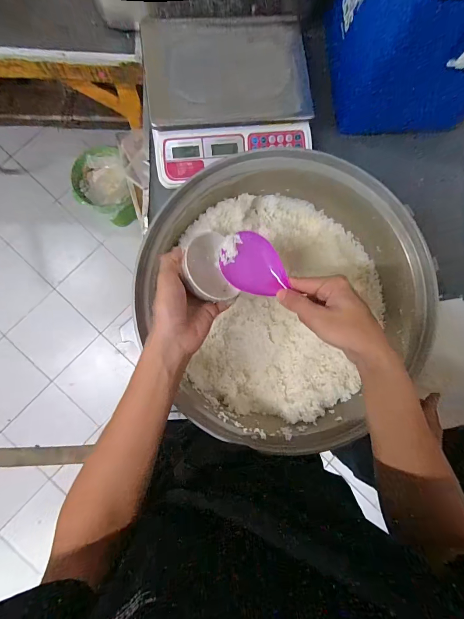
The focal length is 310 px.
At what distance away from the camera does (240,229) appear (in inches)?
22.61

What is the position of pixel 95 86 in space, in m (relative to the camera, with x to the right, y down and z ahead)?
(-0.359, -0.586, 0.806)

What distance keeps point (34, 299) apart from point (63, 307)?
0.930m

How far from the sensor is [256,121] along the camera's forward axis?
2.119 ft

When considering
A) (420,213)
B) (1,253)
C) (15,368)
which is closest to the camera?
(420,213)

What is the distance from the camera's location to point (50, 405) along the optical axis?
139.4 centimetres

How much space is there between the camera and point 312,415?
0.517m

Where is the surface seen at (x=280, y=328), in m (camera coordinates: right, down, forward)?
(0.093, 0.037, 0.587)

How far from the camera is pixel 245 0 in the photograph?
0.652m

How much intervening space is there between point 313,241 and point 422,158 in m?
0.453

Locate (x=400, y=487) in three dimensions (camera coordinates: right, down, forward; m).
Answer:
(0.201, 0.212, 0.365)

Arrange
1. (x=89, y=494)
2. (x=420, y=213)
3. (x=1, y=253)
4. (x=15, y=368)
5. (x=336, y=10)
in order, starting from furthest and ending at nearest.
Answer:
(x=1, y=253), (x=15, y=368), (x=420, y=213), (x=336, y=10), (x=89, y=494)

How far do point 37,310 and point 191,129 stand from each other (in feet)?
3.994

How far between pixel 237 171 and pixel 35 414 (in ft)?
4.718

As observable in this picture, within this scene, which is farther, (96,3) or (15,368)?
(15,368)

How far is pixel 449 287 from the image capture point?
2.565 ft

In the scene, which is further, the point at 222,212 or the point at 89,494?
the point at 222,212

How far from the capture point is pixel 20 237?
1.437 m

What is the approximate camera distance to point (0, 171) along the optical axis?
4.722 ft

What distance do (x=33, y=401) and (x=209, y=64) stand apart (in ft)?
4.849

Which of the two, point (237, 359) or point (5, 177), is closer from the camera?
point (237, 359)

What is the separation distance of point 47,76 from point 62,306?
93.5 cm

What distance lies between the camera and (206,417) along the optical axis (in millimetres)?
459
